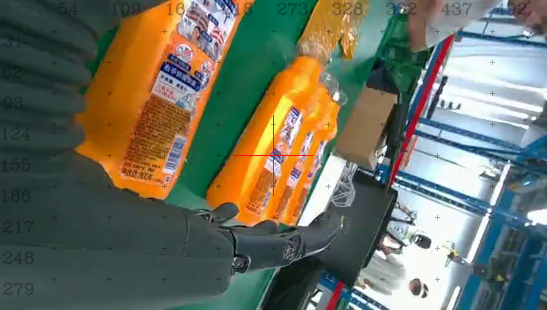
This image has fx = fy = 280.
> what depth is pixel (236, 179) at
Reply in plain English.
In this image, the depth of pixel (236, 179) is roughly 41.9 cm.
